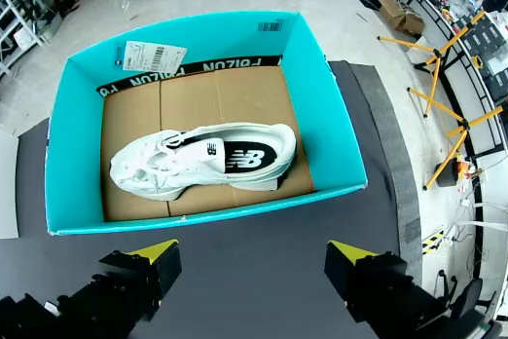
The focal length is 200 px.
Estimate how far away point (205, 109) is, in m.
0.360
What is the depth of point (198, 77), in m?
0.371
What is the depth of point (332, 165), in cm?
27.3
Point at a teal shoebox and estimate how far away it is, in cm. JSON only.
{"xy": [240, 39], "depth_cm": 29.9}
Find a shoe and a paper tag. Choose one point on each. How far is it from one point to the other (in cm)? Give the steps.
Shoe: at (246, 156), depth ≈ 30.3 cm
Paper tag: at (143, 56), depth ≈ 27.5 cm
Difference in the image plane ≈ 25.1 cm
Depth difference = 30.3 - 27.5 = 2.8 cm
Total distance = sqrt(difference in the image plane^2 + depth difference^2) = sqrt(25.1^2 + 2.8^2) = 25.3 cm
